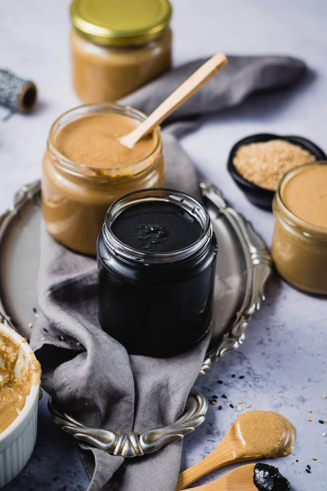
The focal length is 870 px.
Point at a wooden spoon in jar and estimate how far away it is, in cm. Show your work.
Position in the image: (176, 99)
Edge pixels: (125, 145), (224, 55)
Size in pixels = √((224 - 125)² + (145 - 55)²) = 134 px
Real size ≈ 9.2 cm
Distance = focal length · real size / size in pixels = 870 · 9.2 / 134 = 59.7 cm
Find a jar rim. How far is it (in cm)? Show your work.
Position in the image: (96, 170)
Edge pixels: (48, 138), (158, 148)
Size in pixels = √((158 - 48)² + (148 - 138)²) = 110 px
Real size ≈ 7.3 cm
Distance = focal length · real size / size in pixels = 870 · 7.3 / 110 = 57.7 cm
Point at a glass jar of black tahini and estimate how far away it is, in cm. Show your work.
Position in the image: (156, 272)
Edge pixels: (156, 355), (157, 188)
Size in pixels = √((157 - 156)² + (355 - 188)²) = 167 px
Real size ≈ 10.1 cm
Distance = focal length · real size / size in pixels = 870 · 10.1 / 167 = 52.6 cm
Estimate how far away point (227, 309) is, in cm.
57.6
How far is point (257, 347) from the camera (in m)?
0.56
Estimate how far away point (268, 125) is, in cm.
74.9
